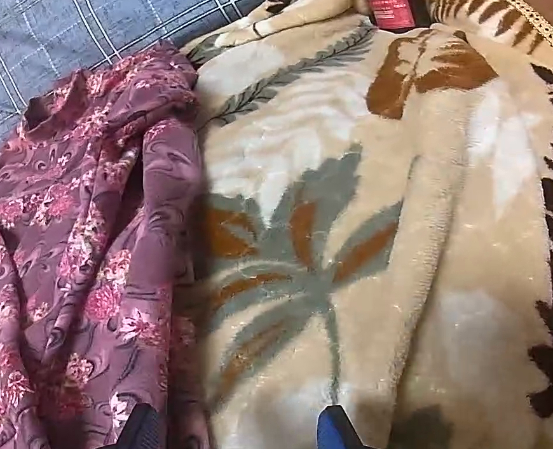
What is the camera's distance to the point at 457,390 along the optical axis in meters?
0.134

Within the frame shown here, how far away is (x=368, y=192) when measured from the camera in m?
0.204

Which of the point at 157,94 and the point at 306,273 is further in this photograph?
the point at 157,94

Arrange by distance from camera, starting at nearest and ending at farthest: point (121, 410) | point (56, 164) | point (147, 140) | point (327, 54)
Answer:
1. point (121, 410)
2. point (147, 140)
3. point (327, 54)
4. point (56, 164)

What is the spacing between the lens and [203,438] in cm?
15.5

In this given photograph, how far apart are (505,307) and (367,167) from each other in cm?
10.6

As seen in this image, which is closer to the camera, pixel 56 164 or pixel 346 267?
pixel 346 267

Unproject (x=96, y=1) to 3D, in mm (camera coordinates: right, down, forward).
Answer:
(-207, -296, 401)

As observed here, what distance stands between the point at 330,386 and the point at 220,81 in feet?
0.990

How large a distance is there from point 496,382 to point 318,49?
1.046ft

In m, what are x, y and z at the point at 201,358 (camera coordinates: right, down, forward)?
(-0.036, 0.064, 0.179)

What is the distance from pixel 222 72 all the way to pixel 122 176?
18.7 centimetres

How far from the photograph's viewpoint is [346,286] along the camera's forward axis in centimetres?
17.7

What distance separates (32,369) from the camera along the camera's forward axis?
183 millimetres

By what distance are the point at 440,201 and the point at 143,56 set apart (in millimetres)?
391

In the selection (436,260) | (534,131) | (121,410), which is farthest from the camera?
(534,131)

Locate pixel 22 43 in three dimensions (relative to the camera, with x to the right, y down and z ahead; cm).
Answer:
(-32.4, -27.0, 41.3)

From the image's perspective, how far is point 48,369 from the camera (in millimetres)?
190

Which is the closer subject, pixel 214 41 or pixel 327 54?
pixel 327 54

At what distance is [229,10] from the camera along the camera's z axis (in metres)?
0.404

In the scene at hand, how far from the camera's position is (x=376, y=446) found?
4.96 inches

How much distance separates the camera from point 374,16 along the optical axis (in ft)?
1.177

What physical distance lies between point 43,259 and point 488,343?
0.952 ft
